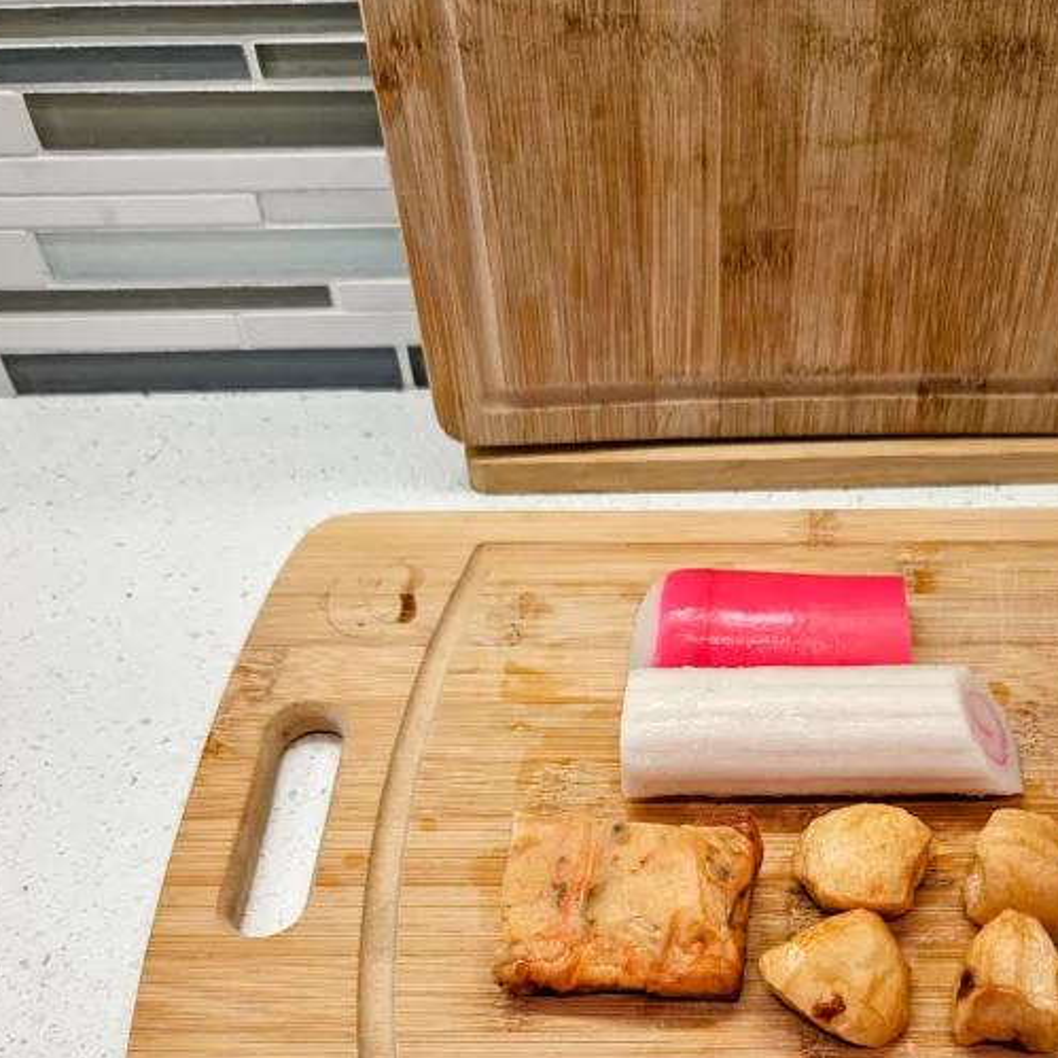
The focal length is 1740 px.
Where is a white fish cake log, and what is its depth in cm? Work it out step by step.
Location: (815, 732)
Endpoints: (624, 732), (1014, 736)
Size in pixels = sqrt((1014 - 624)**2 + (736 - 732)**2) = 390 px
Real size ~ 11.1 cm
Distance from the camera = focal length * real size / size in pixels = 1740 * 11.1 / 390 = 49.5 cm
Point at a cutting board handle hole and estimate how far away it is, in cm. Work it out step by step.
Location: (289, 830)
Endpoints: (261, 936), (314, 719)
Size in pixels = sqrt((314 - 261)**2 + (936 - 719)**2) = 223 px
Real size ~ 6.6 cm
Distance from the camera = focal length * real size / size in pixels = 1740 * 6.6 / 223 = 51.5 cm
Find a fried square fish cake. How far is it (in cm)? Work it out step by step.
Location: (626, 908)
Endpoints: (505, 914), (749, 900)
Size in pixels = sqrt((749 - 505)**2 + (914 - 900)**2) = 244 px
Real size ~ 6.5 cm
Distance from the camera = focal length * real size / size in pixels = 1740 * 6.5 / 244 = 46.4 cm
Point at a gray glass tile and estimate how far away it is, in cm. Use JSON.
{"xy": [13, 64], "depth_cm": 56.7}
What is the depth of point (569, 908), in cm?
46.2
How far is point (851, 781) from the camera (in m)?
0.50
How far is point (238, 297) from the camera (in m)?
0.64
